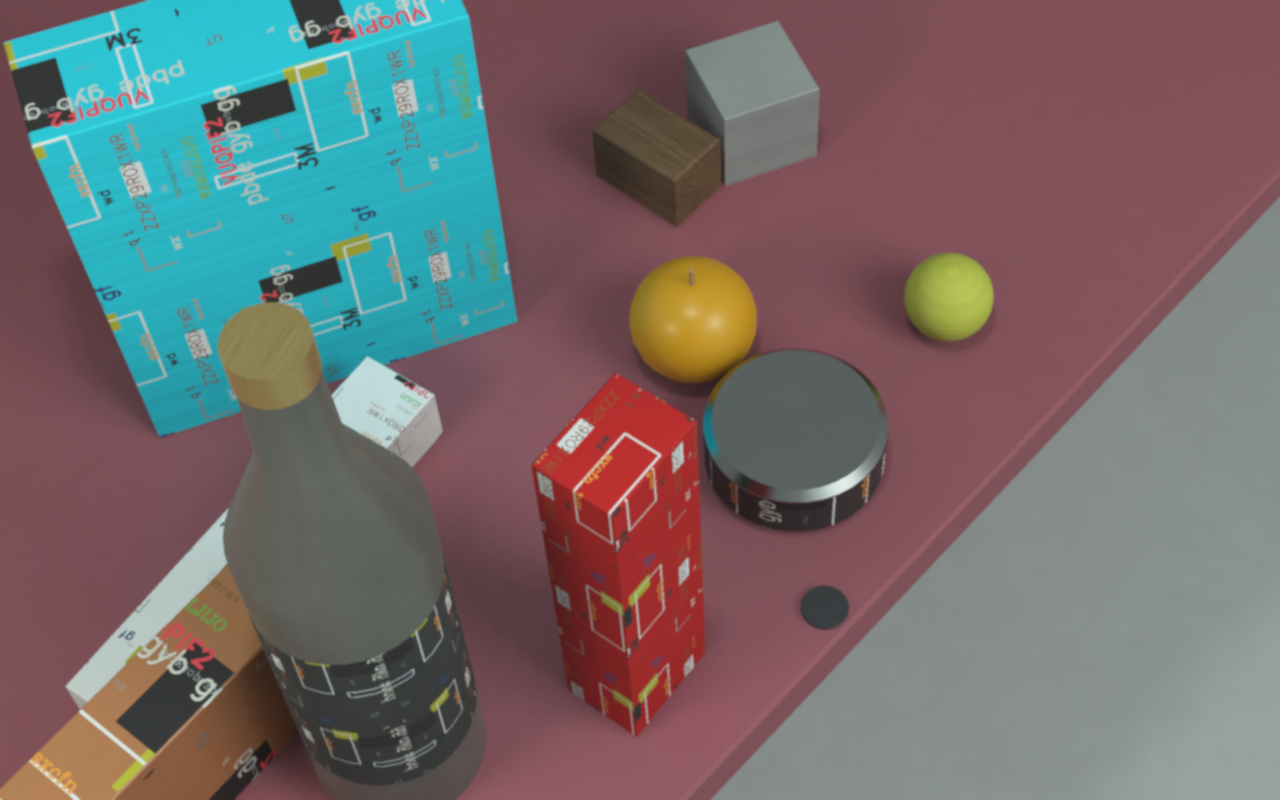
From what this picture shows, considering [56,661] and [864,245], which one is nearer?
[56,661]

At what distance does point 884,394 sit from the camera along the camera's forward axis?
98.1cm

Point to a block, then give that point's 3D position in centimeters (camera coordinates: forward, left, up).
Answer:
(657, 157), at (102.1, -0.9, 12.2)

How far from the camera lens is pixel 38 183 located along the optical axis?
108.0cm

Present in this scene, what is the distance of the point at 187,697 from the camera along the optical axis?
816 millimetres

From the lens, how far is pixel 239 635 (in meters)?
0.83

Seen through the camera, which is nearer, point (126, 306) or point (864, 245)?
point (126, 306)

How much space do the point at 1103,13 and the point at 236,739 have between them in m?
0.61

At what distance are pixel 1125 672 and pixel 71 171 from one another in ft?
3.98

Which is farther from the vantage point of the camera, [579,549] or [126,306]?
[126,306]

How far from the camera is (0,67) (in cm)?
112.9

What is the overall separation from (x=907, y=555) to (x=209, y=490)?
330 mm

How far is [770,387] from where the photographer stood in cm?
94.4

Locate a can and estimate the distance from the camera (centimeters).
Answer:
[795,439], 92.8 centimeters

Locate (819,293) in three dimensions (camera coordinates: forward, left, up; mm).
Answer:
(1017, -90, 53)

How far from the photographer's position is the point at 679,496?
0.78 metres

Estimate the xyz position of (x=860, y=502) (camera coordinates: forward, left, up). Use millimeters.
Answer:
(936, -101, -47)

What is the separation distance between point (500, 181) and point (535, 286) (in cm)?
7.3

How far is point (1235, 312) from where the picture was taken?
6.563 ft
